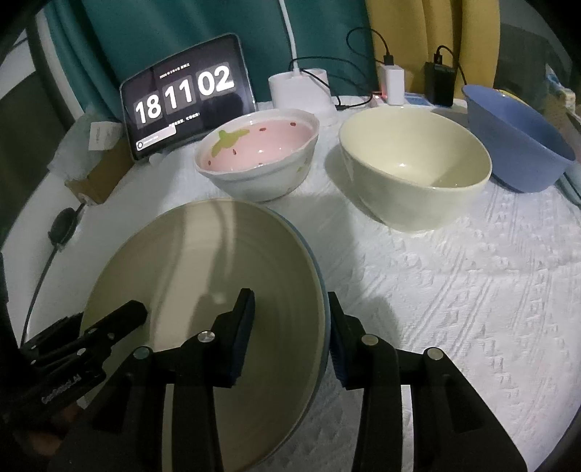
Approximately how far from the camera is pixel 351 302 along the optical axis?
0.14 m

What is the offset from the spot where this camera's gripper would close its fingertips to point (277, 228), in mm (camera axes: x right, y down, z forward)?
(-8, -42, 7)

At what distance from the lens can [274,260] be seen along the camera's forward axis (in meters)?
0.14

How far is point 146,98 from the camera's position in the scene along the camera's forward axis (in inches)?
11.24

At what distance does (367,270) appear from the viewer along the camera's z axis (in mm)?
149

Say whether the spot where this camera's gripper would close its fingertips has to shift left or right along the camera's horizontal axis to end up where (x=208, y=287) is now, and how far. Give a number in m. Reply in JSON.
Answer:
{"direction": "left", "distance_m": 0.060}

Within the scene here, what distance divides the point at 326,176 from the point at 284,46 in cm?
25.5

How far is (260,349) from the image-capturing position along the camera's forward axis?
0.12m

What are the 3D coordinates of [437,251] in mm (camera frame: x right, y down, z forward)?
(114, 11, 143)

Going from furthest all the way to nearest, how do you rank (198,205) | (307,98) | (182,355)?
1. (307,98)
2. (198,205)
3. (182,355)

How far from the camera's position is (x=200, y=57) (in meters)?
0.27

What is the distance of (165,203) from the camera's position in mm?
248

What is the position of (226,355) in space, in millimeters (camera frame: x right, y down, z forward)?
(-23, 44, 73)

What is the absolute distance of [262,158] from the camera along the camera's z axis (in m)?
0.24

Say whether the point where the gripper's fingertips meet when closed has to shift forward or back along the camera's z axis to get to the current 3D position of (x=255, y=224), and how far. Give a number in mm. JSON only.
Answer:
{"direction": "forward", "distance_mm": 22}

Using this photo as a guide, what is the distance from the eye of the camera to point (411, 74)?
261mm

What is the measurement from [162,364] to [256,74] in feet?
1.40

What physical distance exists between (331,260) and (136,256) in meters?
0.17

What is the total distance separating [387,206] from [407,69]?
32.2 centimetres

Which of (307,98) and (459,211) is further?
(307,98)

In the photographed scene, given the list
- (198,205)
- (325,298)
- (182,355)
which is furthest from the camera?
(198,205)

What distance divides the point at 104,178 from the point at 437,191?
1.532ft

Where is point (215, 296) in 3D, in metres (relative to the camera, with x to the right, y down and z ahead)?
(-0.053, 0.043, 0.152)

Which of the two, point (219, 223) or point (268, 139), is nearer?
point (219, 223)

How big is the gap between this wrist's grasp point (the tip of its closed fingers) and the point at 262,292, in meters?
0.02

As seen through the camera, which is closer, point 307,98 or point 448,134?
point 448,134

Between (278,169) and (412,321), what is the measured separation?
141mm
